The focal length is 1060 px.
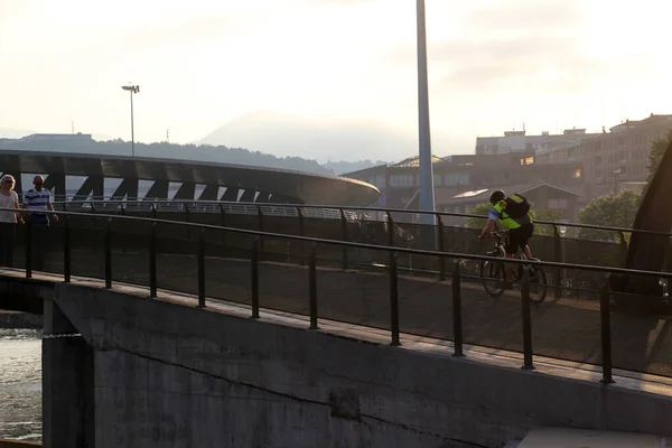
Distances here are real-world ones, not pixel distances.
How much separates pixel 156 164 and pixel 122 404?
5415 cm

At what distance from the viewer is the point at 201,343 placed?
1230cm

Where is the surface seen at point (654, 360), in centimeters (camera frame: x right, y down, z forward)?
(272, 116, 904)

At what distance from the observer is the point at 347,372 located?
1070 centimetres

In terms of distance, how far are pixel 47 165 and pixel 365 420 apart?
5538cm

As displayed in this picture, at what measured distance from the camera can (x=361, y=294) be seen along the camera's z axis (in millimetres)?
11344

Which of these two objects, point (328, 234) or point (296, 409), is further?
point (328, 234)

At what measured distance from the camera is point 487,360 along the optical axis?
9.70m

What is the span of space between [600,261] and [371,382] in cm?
620

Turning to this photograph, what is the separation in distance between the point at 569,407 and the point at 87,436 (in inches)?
288

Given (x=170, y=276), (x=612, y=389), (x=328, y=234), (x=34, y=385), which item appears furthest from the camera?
(x=34, y=385)

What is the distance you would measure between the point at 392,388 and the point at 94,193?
65.3 m

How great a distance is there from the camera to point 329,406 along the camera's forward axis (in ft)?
35.4

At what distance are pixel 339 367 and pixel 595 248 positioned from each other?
5918 mm

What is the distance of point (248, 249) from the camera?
1226 cm

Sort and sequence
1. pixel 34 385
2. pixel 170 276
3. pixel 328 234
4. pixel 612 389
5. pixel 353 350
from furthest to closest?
pixel 34 385, pixel 328 234, pixel 170 276, pixel 353 350, pixel 612 389

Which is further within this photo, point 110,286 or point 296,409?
point 110,286

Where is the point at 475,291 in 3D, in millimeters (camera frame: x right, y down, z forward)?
(1343, 652, 10203)

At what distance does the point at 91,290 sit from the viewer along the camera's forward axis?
13.9m

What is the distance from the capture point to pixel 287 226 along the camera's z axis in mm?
20562

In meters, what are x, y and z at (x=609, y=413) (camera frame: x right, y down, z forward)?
(2.24, 1.55, 8.68)

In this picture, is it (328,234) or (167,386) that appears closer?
(167,386)

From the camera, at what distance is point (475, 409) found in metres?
9.48
